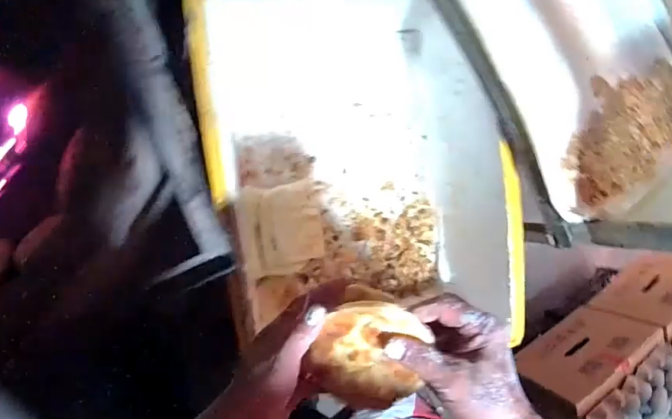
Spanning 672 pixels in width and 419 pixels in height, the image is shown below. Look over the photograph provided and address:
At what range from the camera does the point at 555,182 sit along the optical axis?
1.947 ft

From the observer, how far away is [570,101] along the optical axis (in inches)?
24.01

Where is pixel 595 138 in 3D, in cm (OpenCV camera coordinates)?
(39.5, -11.1, 62.7)

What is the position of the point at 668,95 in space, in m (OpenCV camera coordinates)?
(0.590, -0.205, 0.653)

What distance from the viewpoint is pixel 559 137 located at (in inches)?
23.72

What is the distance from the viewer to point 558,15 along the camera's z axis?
0.632m

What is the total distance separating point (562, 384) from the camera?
3.031 feet

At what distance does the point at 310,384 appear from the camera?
395 mm

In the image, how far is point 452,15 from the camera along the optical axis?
0.583 m

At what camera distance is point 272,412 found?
1.163ft

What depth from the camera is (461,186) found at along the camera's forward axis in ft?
2.701
